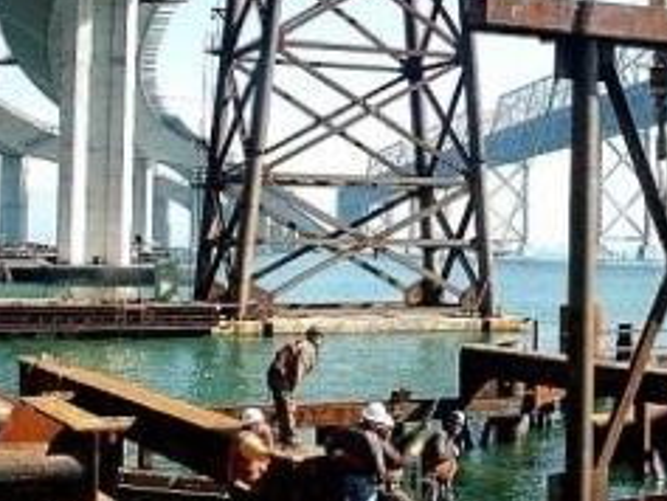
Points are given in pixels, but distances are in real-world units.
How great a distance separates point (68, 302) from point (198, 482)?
1334 inches

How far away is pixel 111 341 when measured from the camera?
43.6 metres

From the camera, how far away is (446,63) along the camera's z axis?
4047cm

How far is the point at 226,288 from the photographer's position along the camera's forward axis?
4329cm

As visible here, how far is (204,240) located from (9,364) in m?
7.59

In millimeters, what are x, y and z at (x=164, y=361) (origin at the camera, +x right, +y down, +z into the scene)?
(-4158, 2741, 37734)

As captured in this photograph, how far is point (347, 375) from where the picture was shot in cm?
3376

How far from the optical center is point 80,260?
7217 centimetres

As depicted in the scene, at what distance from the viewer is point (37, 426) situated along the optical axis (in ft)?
31.5

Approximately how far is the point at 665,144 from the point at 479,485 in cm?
925

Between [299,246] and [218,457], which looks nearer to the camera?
[218,457]

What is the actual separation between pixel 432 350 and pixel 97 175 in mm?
36031

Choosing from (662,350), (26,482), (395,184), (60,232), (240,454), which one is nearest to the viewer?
(26,482)

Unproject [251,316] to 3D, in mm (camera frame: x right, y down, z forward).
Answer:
(-2202, 1797, 41168)

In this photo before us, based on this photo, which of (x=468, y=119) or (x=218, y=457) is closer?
(x=218, y=457)

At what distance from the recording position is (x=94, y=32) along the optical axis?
72174mm

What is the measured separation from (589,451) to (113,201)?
6167 cm

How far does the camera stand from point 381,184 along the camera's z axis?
38185 mm

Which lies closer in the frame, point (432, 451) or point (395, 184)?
point (432, 451)

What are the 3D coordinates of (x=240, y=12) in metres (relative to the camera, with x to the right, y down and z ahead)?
(-2.62, -6.74, 41.33)

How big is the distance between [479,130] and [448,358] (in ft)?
22.1

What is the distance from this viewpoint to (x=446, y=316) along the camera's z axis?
42.5 m

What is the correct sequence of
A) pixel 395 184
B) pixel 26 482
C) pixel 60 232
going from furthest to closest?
pixel 60 232, pixel 395 184, pixel 26 482
